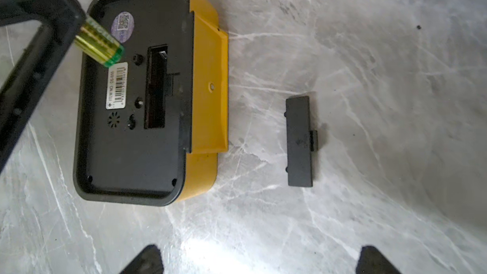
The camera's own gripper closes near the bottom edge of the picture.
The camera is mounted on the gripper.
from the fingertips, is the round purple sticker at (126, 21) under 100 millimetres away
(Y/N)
N
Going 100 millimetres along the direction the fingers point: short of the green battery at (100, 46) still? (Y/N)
N
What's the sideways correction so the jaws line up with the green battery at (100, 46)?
76 millimetres to the left
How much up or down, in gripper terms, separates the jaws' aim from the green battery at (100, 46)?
56 millimetres up
